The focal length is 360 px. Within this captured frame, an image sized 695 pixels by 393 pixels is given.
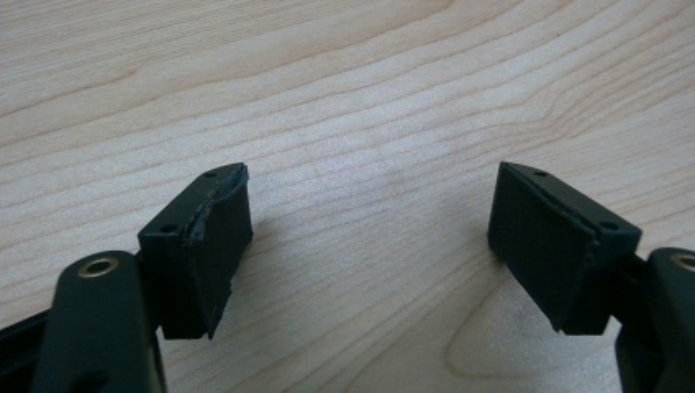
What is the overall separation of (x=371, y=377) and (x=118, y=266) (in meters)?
0.064

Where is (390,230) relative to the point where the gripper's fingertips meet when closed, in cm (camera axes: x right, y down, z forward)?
(0.8, 1.5, -0.1)

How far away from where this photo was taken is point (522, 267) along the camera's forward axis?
8.2cm

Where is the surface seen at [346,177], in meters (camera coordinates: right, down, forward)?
(0.000, -0.006, 0.114)

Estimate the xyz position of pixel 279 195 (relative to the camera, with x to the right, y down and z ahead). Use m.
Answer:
(-0.021, 0.000, 0.111)

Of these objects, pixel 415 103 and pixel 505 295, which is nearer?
pixel 505 295

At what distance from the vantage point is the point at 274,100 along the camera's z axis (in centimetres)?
12.7

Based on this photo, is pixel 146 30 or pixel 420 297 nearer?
pixel 420 297

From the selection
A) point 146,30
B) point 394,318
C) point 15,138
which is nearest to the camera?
point 394,318

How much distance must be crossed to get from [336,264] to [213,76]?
0.084 meters

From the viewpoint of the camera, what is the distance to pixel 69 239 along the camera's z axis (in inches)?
4.10

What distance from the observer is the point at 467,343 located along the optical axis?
0.307 feet

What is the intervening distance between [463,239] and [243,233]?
0.063m

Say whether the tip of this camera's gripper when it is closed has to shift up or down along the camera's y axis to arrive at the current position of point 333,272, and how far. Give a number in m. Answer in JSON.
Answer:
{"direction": "down", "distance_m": 0.026}

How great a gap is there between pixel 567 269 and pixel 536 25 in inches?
4.69

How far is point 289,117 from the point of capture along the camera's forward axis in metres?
0.124

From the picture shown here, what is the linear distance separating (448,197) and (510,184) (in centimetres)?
2.8

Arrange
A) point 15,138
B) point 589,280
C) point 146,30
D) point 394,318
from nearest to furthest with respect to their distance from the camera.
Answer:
point 589,280 < point 394,318 < point 15,138 < point 146,30

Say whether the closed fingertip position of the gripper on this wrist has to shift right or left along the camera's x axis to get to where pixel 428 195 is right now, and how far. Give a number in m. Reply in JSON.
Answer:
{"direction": "right", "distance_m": 0.021}

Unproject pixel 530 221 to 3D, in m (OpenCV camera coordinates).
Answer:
(0.041, 0.006, 0.079)

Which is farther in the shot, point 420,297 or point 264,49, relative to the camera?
point 264,49

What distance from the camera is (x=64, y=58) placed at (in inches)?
5.25

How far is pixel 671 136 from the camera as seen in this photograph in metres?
0.122

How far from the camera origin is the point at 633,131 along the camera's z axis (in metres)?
0.123

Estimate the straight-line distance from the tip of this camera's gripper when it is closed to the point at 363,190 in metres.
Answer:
0.005

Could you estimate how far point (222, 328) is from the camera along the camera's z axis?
3.73 inches

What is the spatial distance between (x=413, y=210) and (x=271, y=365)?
59mm
